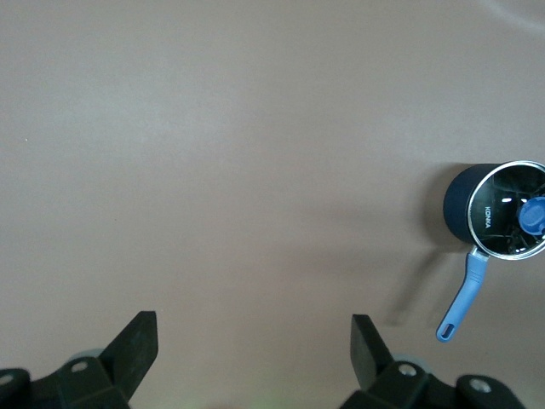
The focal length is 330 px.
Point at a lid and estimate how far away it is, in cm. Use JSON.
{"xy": [502, 198], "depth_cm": 56.9}
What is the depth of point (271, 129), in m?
0.603
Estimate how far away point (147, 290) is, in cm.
63.5
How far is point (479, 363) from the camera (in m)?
0.696
